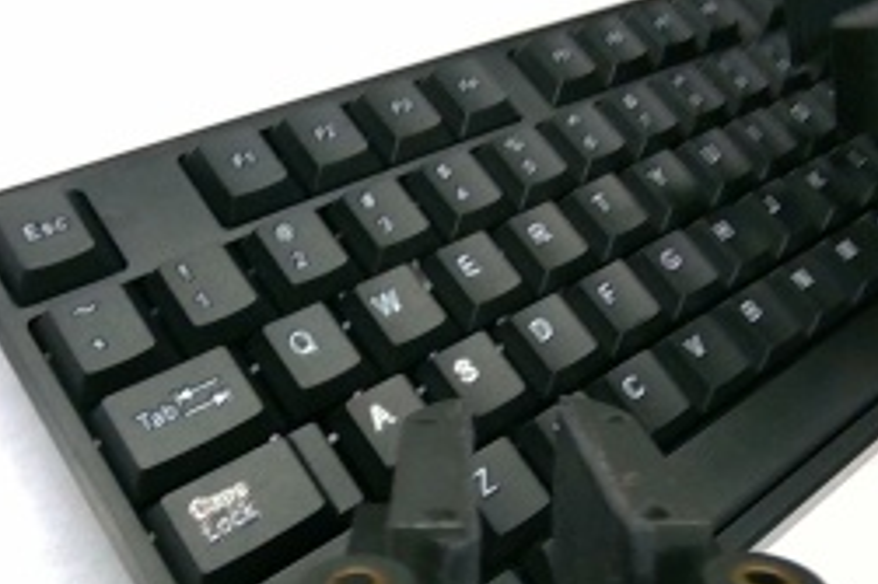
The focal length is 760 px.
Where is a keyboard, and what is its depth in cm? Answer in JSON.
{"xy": [582, 208], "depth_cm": 16.4}
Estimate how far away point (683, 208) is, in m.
0.17
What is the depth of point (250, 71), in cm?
18.8
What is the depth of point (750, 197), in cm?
18.0
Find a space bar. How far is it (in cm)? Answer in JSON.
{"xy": [743, 452], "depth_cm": 14.9}
